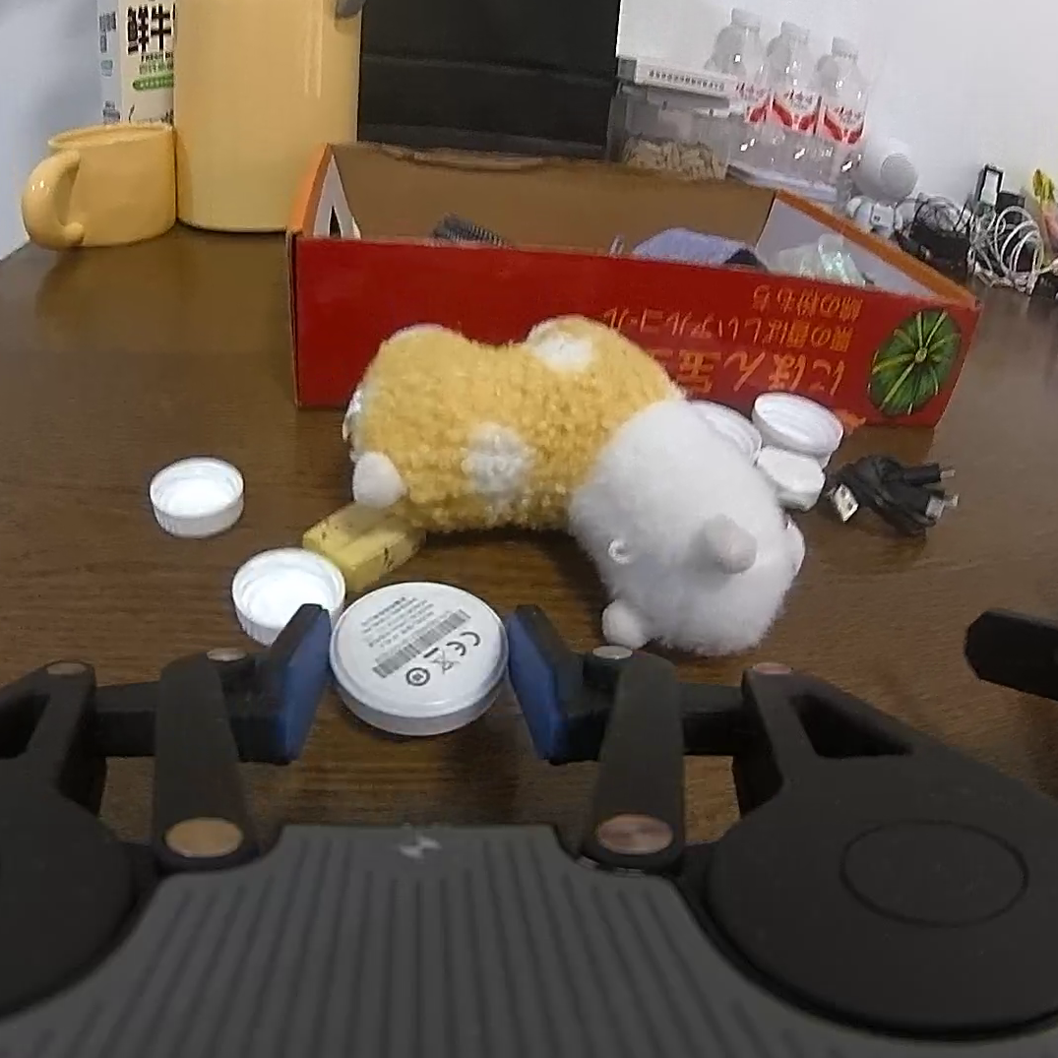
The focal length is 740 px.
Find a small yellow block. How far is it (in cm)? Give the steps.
Pixel: (363, 545)
Edges: (334, 512), (393, 572)
Size in pixels = sqrt((393 - 334)**2 + (572 - 512)**2) = 84 px
Actual size ~ 2.4 cm
Distance from the camera = focal length * actual size / size in pixels = 740 * 2.4 / 84 = 21.1 cm
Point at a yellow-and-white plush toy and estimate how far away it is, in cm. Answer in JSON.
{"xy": [555, 474], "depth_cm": 20.1}
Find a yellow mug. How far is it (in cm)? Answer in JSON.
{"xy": [102, 189], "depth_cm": 45.1}
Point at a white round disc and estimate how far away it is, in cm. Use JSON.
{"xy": [417, 676], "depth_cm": 14.5}
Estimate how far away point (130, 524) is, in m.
0.22
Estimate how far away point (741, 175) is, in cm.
62.6
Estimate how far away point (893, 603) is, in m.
0.21
